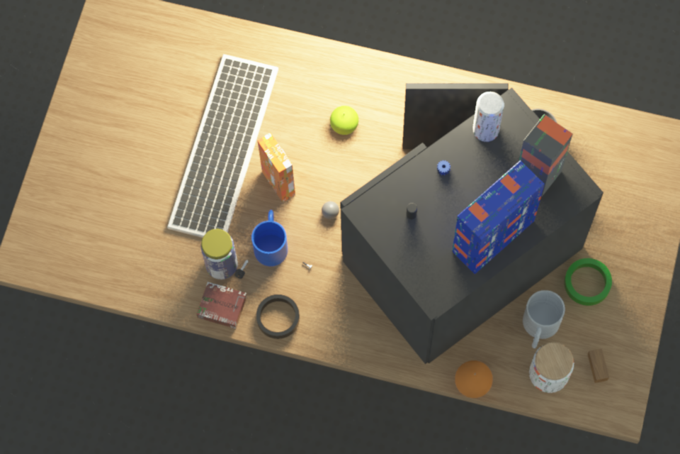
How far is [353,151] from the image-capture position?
378.6cm

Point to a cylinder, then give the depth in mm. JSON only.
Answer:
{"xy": [411, 211], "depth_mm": 3347}

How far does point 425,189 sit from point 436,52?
1384 mm

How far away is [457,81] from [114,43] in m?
0.792

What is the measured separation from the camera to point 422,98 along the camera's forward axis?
11.568 ft

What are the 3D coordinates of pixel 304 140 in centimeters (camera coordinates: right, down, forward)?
(-7.9, -19.5, 379.7)

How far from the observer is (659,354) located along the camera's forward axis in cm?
441.8

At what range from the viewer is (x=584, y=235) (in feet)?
11.799

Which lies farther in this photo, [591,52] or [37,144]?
[591,52]

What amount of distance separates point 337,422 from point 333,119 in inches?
37.78

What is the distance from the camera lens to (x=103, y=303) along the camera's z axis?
367.1 cm

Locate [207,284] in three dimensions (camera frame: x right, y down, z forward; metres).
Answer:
(-0.287, 0.125, 3.655)

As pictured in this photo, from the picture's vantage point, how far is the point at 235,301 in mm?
3641

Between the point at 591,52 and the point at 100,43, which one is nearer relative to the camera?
the point at 100,43

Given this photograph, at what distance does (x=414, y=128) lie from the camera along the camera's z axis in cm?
367.0

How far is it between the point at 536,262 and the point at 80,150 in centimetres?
106.2

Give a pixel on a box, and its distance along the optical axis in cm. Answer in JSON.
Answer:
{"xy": [497, 217], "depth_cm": 316.6}

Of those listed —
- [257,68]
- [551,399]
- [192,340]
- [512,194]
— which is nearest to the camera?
[512,194]

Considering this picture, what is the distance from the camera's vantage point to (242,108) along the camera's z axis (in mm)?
3806
